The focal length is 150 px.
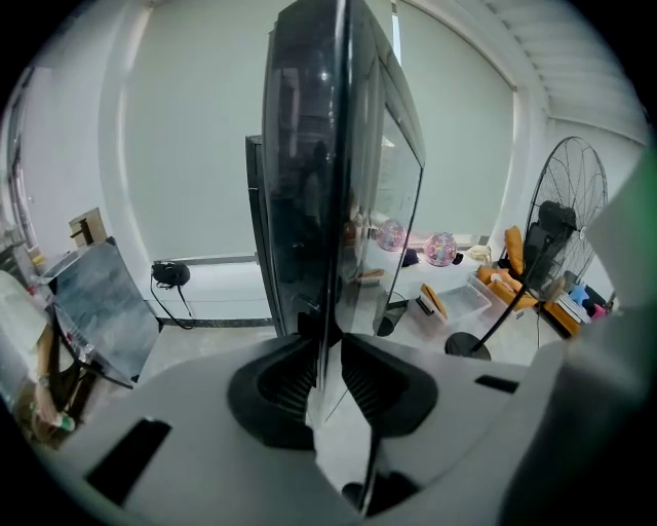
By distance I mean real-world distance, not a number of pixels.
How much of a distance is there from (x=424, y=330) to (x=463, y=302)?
0.608m

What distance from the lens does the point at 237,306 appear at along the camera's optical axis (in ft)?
2.844

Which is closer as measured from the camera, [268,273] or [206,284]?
[268,273]

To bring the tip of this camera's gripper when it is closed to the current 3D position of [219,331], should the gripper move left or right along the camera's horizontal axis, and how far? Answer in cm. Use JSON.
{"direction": "left", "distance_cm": 77.7}

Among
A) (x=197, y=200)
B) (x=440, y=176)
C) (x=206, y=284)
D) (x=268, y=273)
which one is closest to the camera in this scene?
(x=268, y=273)

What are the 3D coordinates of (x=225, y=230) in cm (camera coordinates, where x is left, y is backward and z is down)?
(63.9, -83.9, -17.9)

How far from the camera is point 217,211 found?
76.3cm

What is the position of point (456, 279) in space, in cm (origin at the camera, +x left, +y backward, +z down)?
(-120.4, -121.8, 19.2)

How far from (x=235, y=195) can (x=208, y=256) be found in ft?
1.549

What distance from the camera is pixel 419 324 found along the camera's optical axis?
1.038 m

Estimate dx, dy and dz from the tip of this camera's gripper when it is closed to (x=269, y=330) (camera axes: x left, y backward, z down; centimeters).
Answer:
(41.6, -85.5, 43.0)

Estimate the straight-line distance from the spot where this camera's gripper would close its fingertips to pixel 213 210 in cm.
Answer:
99.8

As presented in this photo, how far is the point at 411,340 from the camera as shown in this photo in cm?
94.5

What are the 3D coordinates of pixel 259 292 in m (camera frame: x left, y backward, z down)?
(0.411, -0.852, 0.192)

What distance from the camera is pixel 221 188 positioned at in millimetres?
705

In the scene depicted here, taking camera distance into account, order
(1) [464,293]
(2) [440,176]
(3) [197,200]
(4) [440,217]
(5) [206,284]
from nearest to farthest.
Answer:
(3) [197,200] → (5) [206,284] → (2) [440,176] → (4) [440,217] → (1) [464,293]

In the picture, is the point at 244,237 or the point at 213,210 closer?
the point at 213,210

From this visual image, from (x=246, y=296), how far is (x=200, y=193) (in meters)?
0.655

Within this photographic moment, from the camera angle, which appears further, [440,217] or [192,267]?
[440,217]

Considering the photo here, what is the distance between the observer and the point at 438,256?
1.065 metres

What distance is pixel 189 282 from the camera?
79.9cm

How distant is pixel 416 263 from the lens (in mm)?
1119

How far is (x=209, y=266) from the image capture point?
933 millimetres

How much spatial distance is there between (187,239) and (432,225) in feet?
5.896

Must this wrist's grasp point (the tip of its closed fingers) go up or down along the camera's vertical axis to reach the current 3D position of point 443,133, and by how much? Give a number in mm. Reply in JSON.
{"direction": "up", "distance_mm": 951}

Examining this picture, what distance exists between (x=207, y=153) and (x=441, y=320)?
1.668 metres

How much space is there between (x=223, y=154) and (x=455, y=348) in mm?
1863
